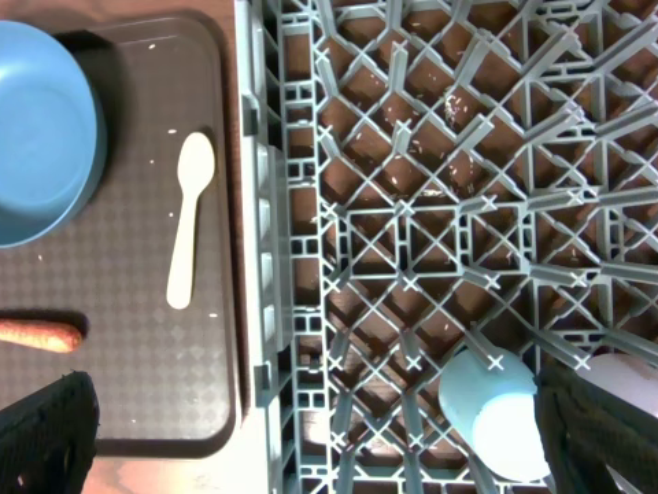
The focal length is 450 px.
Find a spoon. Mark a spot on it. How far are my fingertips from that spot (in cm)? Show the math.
Where the fingertips would meet: at (305, 408), depth ≈ 9.5 cm
Spoon: at (188, 217), depth ≈ 40.7 cm
Ahead = object depth − fingertip depth = 40.7 − 9.5 = 31.2 cm
Right of the fingertips ≈ -10.8 cm
Down from the fingertips ≈ -6.0 cm
Distance = √(ahead² + right² + down²) = √(31.2² + (-10.8)² + (-6.0)²) = 33.6 cm
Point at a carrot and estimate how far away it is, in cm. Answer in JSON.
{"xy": [23, 331], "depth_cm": 42.3}
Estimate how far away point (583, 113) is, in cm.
35.2
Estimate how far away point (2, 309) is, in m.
0.45
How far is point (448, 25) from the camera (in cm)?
36.7
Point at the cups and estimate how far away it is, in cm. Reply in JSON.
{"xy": [492, 410], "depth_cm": 27.7}
